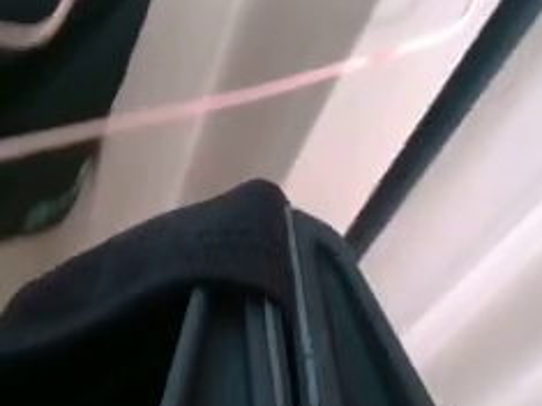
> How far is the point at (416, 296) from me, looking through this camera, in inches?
Around 36.6 inches.
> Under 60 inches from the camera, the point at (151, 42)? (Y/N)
Y.
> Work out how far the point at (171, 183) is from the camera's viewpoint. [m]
Around 0.930 meters.
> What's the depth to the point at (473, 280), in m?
Around 0.894 meters.
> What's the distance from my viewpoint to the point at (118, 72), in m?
Around 0.625 meters.
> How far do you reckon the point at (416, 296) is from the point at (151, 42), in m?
Around 0.448 meters.
